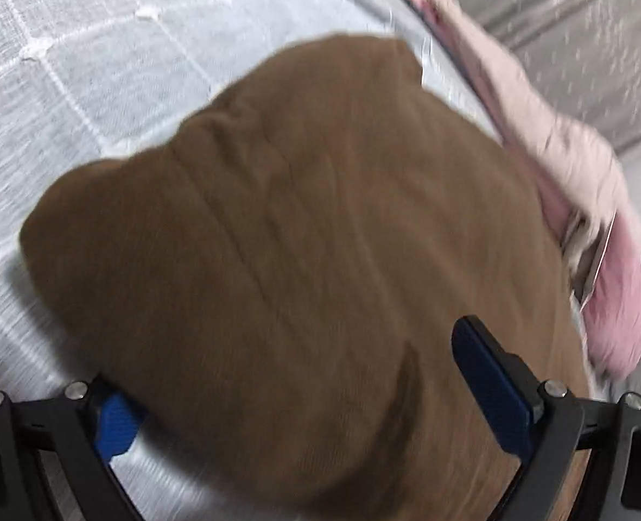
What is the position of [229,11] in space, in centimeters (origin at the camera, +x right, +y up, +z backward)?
(-4.9, 13.1, -13.6)

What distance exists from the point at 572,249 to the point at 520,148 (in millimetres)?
312

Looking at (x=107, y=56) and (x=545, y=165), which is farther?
(x=545, y=165)

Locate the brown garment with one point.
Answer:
(296, 254)

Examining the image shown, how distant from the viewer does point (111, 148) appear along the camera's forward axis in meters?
0.09

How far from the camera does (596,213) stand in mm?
601

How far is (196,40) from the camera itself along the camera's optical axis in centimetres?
11.4

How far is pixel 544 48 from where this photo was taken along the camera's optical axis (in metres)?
1.43

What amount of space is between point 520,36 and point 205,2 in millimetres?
2289

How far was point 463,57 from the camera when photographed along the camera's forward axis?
590mm

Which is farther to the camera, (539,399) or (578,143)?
(578,143)

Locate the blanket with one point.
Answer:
(30, 64)

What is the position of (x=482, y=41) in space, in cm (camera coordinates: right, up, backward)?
(37.2, 48.7, -56.8)

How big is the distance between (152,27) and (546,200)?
85.2cm

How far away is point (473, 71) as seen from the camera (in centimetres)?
59.4

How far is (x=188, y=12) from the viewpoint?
0.12 meters

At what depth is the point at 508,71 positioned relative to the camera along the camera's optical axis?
1.907 feet

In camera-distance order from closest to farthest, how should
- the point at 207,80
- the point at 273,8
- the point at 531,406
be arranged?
the point at 531,406 < the point at 207,80 < the point at 273,8
